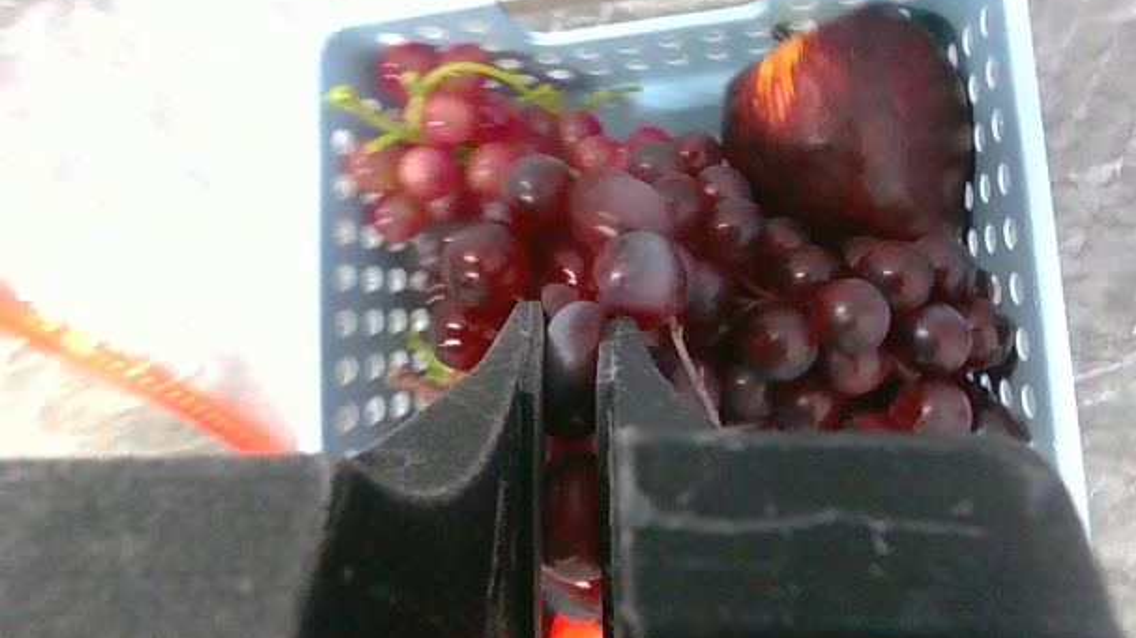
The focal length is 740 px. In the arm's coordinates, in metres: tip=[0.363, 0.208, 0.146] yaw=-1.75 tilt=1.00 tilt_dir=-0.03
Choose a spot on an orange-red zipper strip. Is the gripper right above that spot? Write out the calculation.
Orange-red zipper strip: at (139, 377)
Where the gripper would land: (597, 319)
Gap right in the image ≈ -0.251 m
Gap up in the image ≈ -0.029 m
Image right, in the arm's axes = (cos(yaw), sin(yaw)) = (cos(-1.75), sin(-1.75)) = (-0.178, -0.984)
Image up, in the arm's axes = (-sin(yaw), cos(yaw)) = (0.984, -0.178)
Move = gap right · image right + gap up · image up = -0.251 · (-0.178, -0.984) + (-0.029) · (0.984, -0.178) = (0.016, 0.252) m
Goal = tip + move = (0.363, 0.208) + (0.016, 0.252) = (0.379, 0.460) m
Distance to move = √(0.016² + 0.252²) = 0.253 m
Lined up (within 0.02 m)? 0.253 ≥ 0.02, so no
